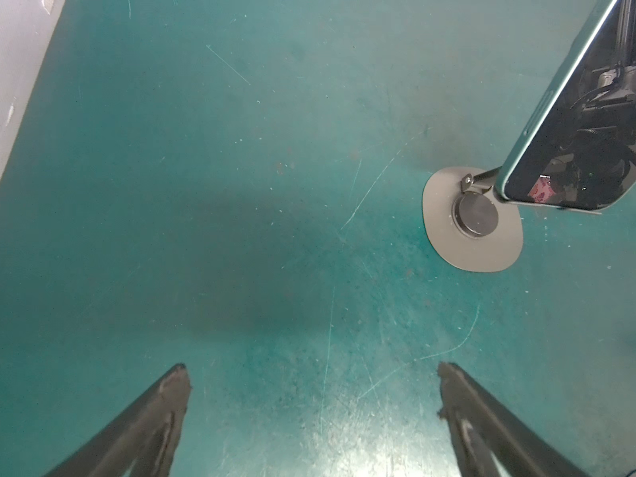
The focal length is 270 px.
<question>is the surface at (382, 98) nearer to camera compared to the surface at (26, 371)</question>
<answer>Nope.</answer>
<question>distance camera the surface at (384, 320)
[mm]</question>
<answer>189</answer>
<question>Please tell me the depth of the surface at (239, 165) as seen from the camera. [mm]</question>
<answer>206</answer>
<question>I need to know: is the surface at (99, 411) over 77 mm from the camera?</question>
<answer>Yep.</answer>
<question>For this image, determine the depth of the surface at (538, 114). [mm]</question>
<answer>126</answer>
